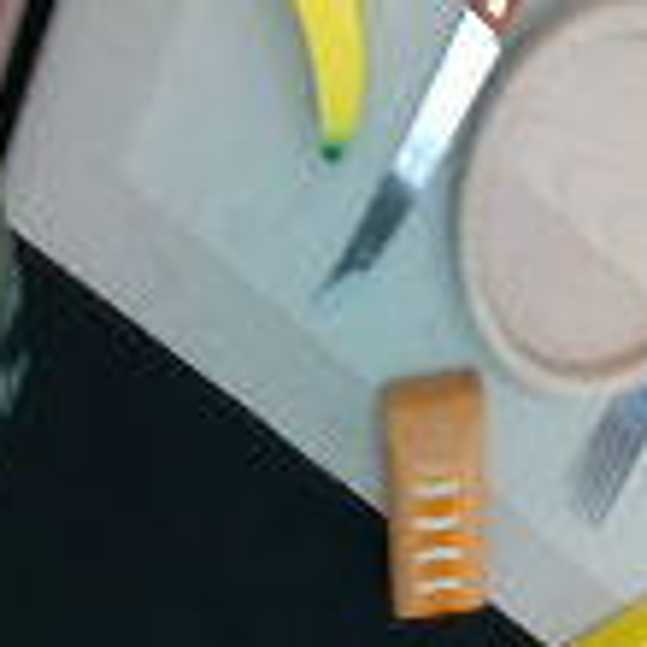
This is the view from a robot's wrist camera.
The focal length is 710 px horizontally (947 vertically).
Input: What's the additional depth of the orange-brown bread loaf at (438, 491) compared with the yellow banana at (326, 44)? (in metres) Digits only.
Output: 0.062
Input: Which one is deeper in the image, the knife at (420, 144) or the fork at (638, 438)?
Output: fork
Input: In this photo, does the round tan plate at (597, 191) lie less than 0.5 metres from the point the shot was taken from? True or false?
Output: True.
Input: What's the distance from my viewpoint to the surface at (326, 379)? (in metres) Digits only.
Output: 0.343
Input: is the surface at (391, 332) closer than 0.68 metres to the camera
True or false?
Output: True.
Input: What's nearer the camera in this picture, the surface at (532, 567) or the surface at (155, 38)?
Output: surface at (155, 38)
